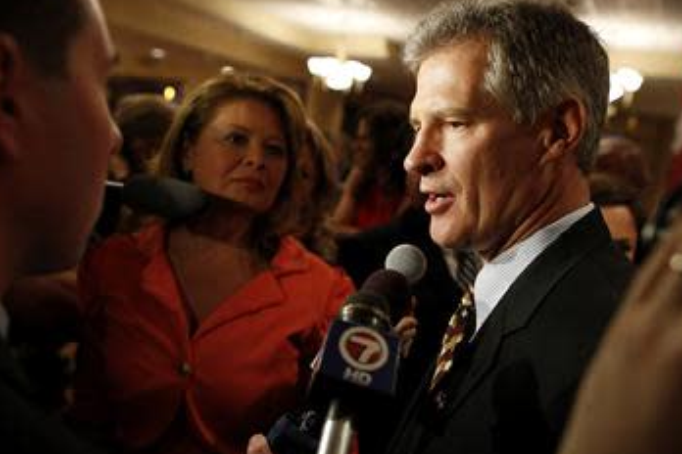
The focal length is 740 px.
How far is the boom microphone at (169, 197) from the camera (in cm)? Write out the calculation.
Opposite edges: (122, 187), (205, 206)
Physical size across the line of sight ≈ 19.3 cm
Apparent size = √((205 - 122)² + (206 - 187)²) = 85 px
Depth = focal length × physical size / apparent size = 740 × 19.3 / 85 = 168.0 cm
